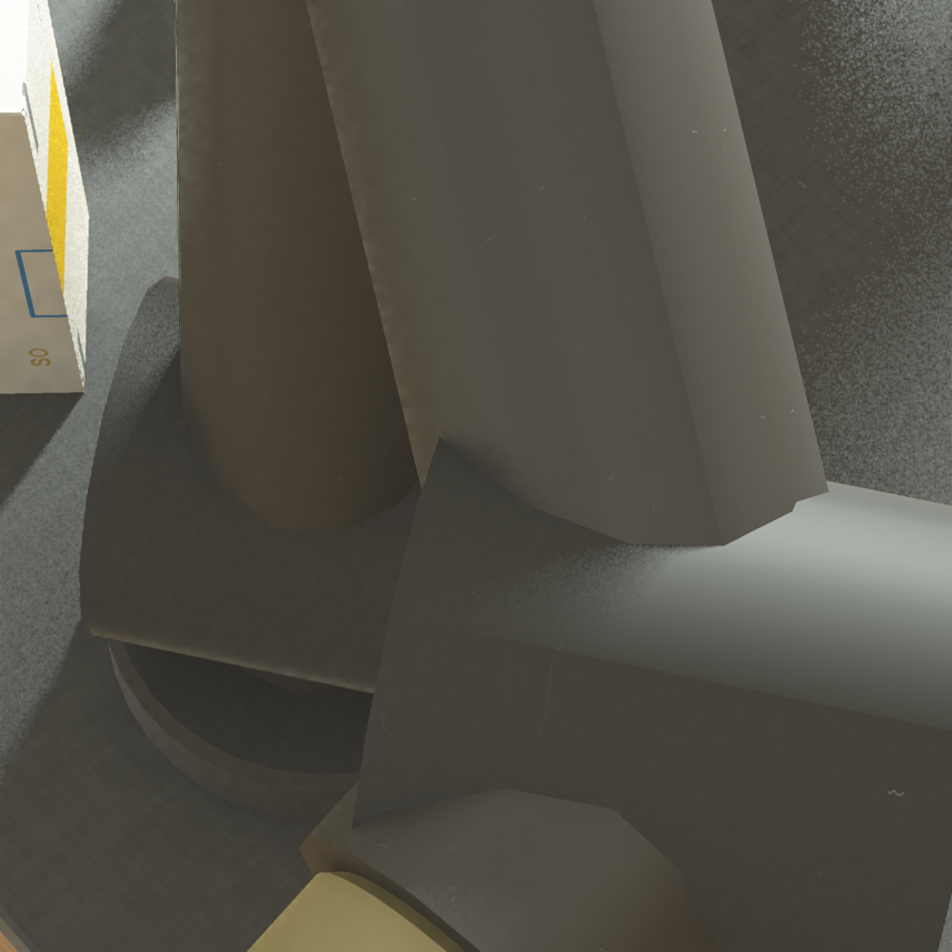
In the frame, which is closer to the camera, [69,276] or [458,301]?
[458,301]

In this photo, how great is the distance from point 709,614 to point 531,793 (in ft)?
0.15

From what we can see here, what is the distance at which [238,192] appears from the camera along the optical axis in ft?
2.83

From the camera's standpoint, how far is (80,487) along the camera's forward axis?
1109mm

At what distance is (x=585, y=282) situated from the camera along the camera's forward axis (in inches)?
26.55

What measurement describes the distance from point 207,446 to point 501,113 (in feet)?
0.96

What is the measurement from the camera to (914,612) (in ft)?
2.19

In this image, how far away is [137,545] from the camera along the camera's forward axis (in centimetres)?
96.7

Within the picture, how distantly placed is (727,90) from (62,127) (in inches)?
16.05

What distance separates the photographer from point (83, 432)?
1.12 meters

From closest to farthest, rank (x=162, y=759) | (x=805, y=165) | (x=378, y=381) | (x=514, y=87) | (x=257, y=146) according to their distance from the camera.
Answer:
1. (x=514, y=87)
2. (x=257, y=146)
3. (x=378, y=381)
4. (x=162, y=759)
5. (x=805, y=165)

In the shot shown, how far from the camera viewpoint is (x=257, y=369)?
910mm

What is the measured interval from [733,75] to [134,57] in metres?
0.20

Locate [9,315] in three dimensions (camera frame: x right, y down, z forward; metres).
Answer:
(-0.141, -0.049, 1.073)

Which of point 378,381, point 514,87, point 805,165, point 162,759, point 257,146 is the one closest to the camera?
point 514,87

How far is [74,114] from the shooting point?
1.17 m

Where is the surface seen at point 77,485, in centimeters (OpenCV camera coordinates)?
(-12.5, 0.3, 110.9)

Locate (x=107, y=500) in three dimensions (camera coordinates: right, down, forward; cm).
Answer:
(-10.0, 0.7, 96.3)

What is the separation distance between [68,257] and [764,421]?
17.18 inches

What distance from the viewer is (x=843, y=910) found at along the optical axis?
2.182ft

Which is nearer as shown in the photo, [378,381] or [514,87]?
[514,87]
